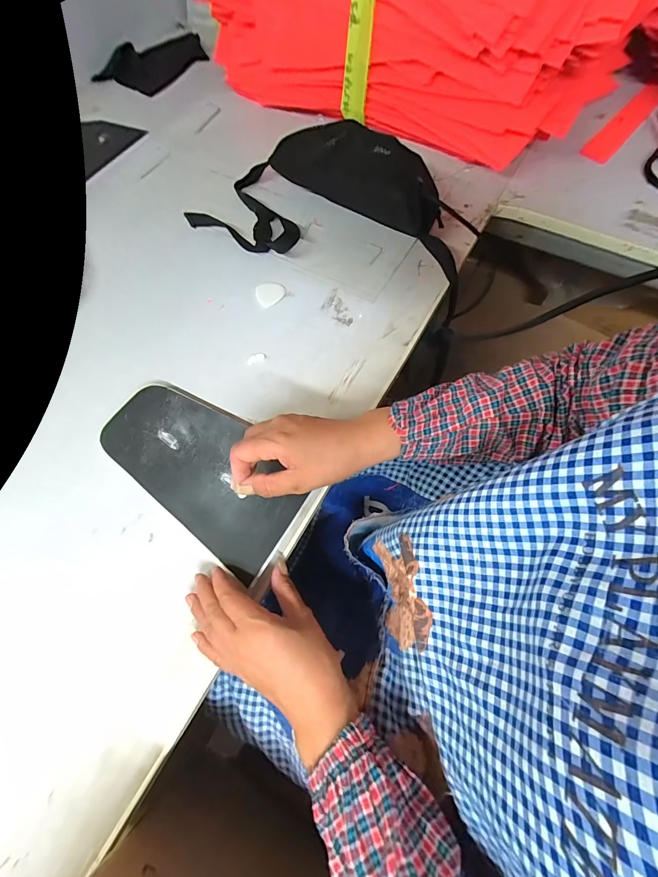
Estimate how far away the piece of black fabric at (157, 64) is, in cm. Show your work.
Opposite edges: (92, 77), (208, 58)
Actual size ≈ 24.4 cm
Size in pixels = √((208 - 92)² + (77 - 58)²) = 118 px
Focal length ≈ 360 px
Distance = focal length × actual size / size in pixels = 360 × 24.4 / 118 = 74.4 cm
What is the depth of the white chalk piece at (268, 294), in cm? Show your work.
Opposite edges: (254, 292), (286, 292)
Actual size ≈ 4.5 cm
Size in pixels = 286 - 254 = 32 px
Distance = focal length × actual size / size in pixels = 360 × 4.5 / 32 = 50.6 cm
